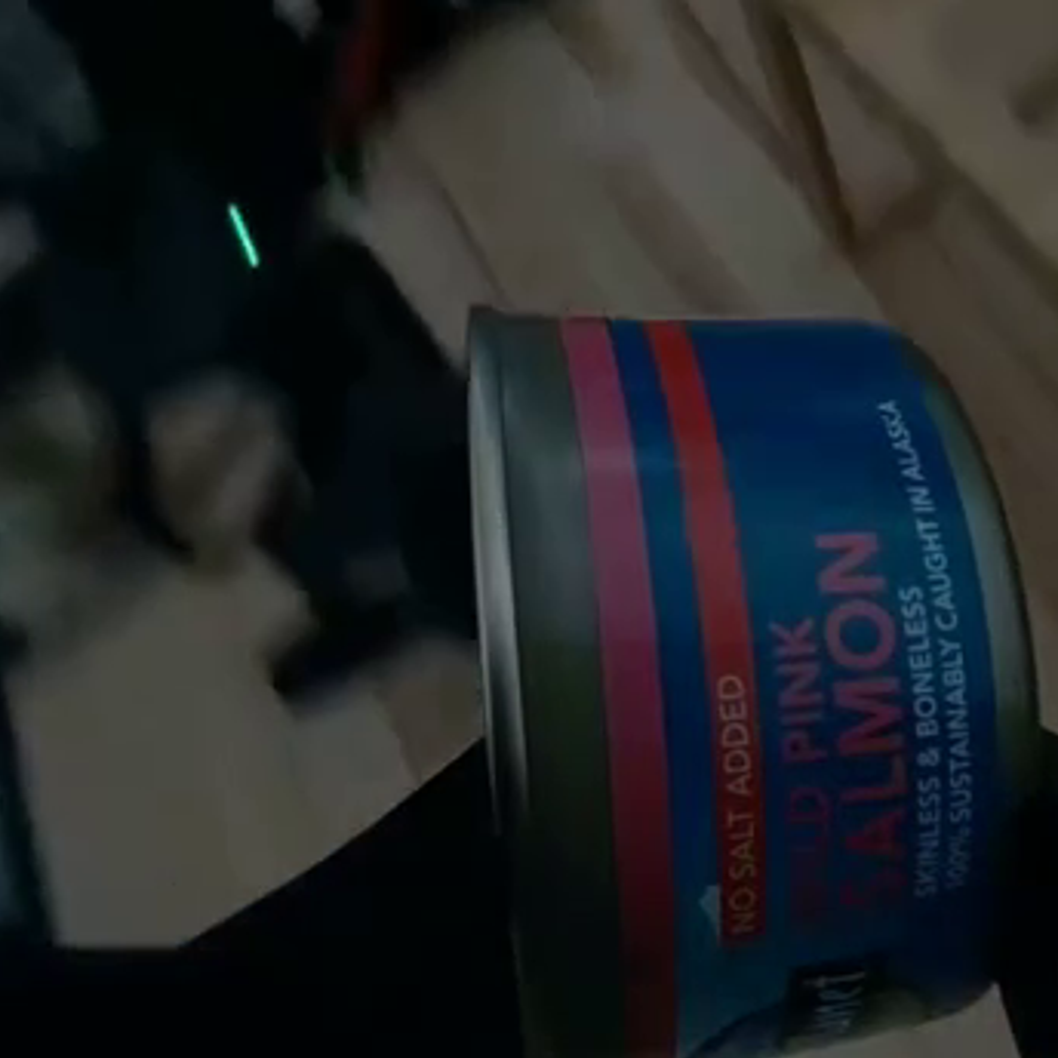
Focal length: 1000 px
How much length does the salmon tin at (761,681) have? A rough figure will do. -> Approximately 7 centimetres
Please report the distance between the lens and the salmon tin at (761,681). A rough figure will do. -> Approximately 8 centimetres
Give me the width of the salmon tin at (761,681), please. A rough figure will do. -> Approximately 4 centimetres
